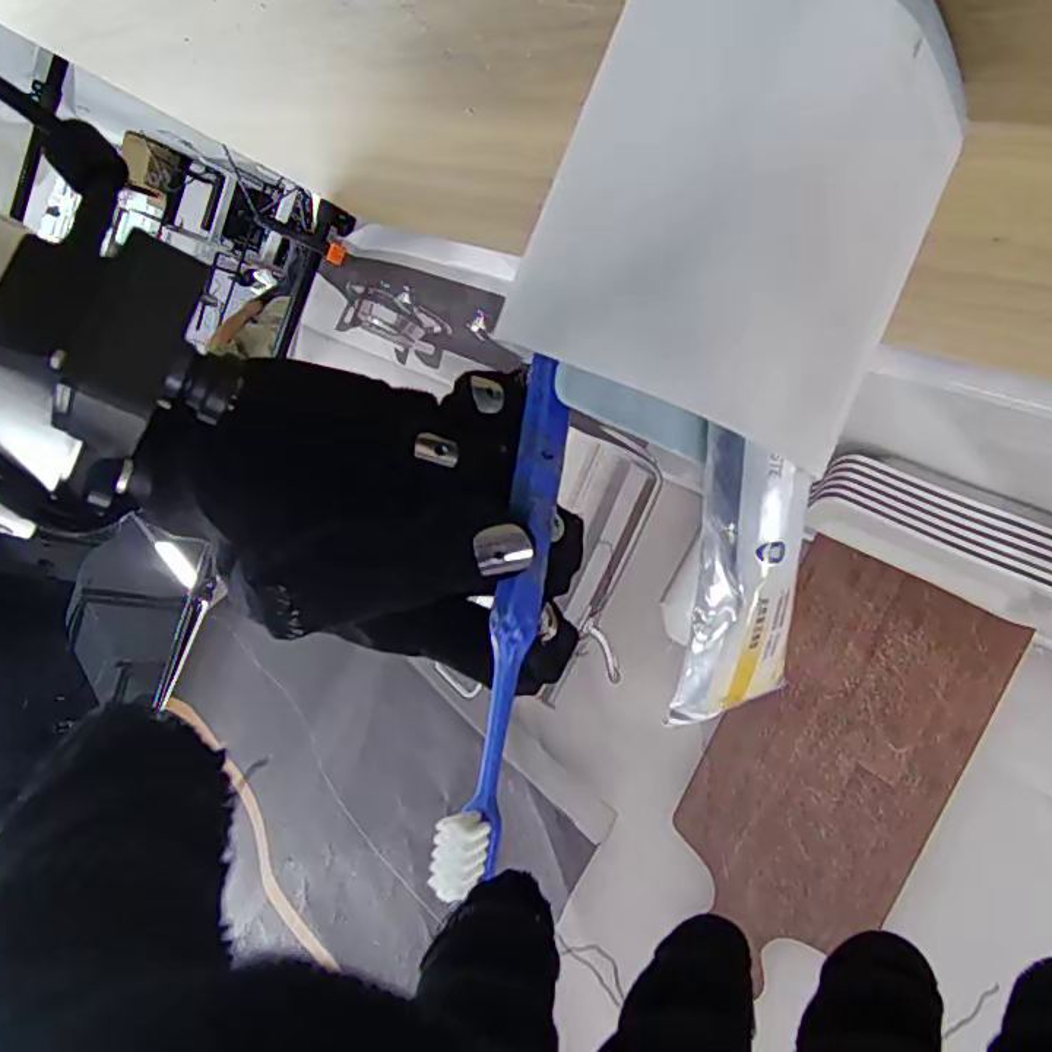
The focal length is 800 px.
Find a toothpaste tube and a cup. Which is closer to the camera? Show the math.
Toothpaste tube: at (742, 585), depth ≈ 23.4 cm
Cup: at (734, 221), depth ≈ 18.8 cm
Depths: 18.8 < 23.4
Closer to the camera: cup
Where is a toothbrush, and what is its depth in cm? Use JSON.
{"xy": [516, 585], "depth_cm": 24.1}
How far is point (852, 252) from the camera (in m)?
0.196
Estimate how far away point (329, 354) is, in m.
1.061
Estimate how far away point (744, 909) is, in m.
0.538
